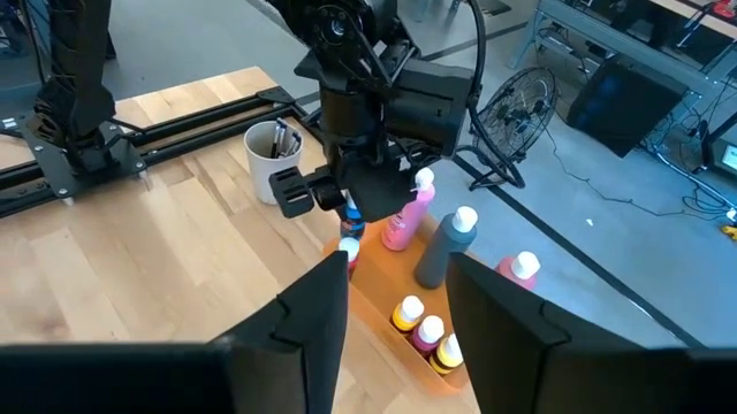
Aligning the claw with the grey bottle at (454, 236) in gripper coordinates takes 10.4 cm to the right and 15.6 cm down.
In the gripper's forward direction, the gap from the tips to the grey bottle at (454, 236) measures 34.9 cm.
